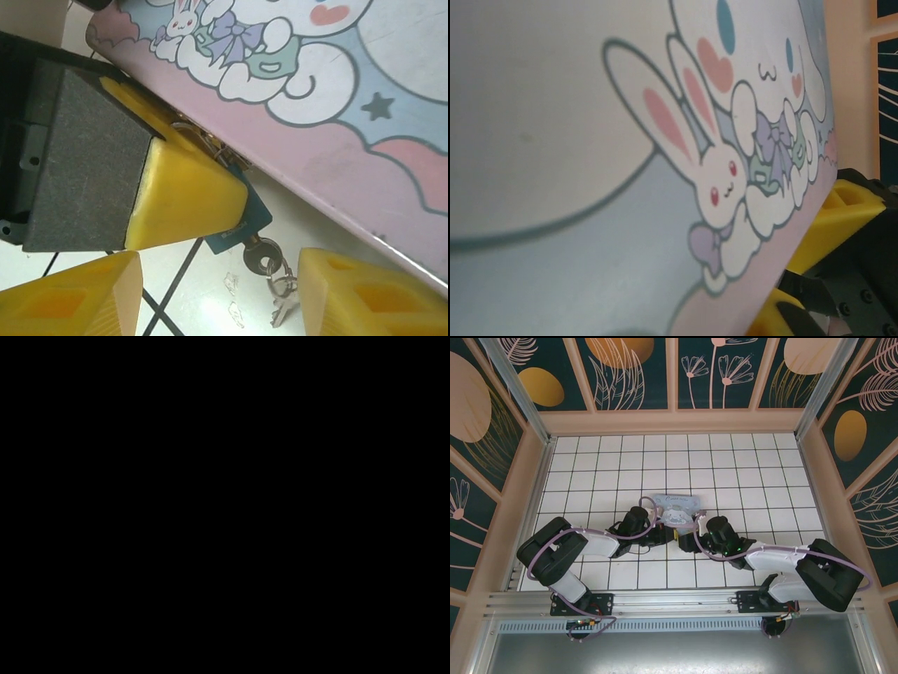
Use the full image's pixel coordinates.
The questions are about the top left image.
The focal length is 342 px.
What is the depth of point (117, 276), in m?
0.075
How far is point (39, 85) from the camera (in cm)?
10.5
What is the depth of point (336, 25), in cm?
8.4
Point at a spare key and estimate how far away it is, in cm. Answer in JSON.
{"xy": [283, 309], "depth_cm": 14.2}
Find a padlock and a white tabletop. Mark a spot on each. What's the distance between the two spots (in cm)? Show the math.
Padlock: at (240, 211), depth ≈ 11.5 cm
White tabletop: at (195, 320), depth ≈ 16.3 cm
Difference across the image ≈ 6.4 cm
Depth difference = 16.3 - 11.5 = 4.8 cm
Total distance = √(difference across the image² + depth difference²) = √(6.4² + 4.8²) = 8.0 cm
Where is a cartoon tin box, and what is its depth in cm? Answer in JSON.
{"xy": [351, 86], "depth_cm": 7.9}
